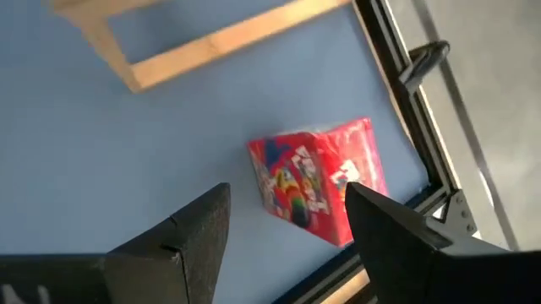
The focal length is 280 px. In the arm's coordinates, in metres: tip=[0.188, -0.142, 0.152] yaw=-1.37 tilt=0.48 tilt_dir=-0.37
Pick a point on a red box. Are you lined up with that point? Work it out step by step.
Red box: at (307, 161)
Where the gripper would land: (234, 173)
Offset right in the image ≈ 0.029 m
Offset up in the image ≈ 0.012 m
Image right, in the arm's axes = (cos(yaw), sin(yaw)) = (cos(-1.37), sin(-1.37)) = (0.199, -0.980)
Image up, in the arm's axes = (-sin(yaw), cos(yaw)) = (0.980, 0.199)
Move = offset right × image right + offset up × image up = 0.029 × (0.199, -0.980) + 0.012 × (0.980, 0.199) = (0.018, -0.026) m
New position = tip + move = (0.188, -0.142) + (0.018, -0.026) = (0.206, -0.168) m
Distance to move = √(0.018² + (-0.026)²) = 0.032 m
Lined up (within 0.02 m)? 0.032 ≥ 0.02, so no
